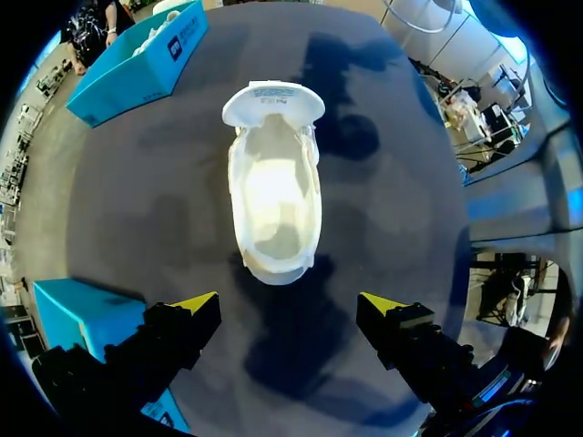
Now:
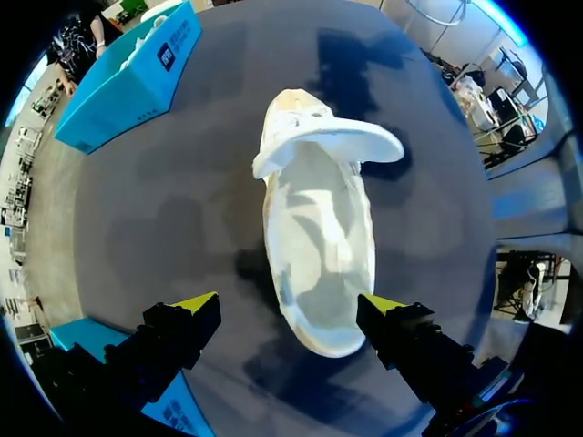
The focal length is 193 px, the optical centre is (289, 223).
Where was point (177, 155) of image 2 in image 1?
[173, 131]
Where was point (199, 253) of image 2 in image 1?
[181, 211]
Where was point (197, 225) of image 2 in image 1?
[182, 187]
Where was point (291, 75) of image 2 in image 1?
[278, 71]
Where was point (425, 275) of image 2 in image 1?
[388, 251]
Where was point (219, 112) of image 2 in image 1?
[214, 98]
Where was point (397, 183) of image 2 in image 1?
[362, 164]
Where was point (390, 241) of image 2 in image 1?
[351, 214]
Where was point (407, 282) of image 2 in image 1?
[369, 255]
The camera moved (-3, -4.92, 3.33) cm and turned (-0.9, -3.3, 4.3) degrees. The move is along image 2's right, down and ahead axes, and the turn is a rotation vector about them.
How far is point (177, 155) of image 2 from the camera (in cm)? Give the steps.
In image 1: (173, 131)
Lens distortion: too large to triangulate
Estimated depth ≈ 24.9 cm
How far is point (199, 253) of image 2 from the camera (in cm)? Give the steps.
In image 1: (181, 211)
Lens distortion: too large to triangulate
Estimated depth ≈ 23.3 cm
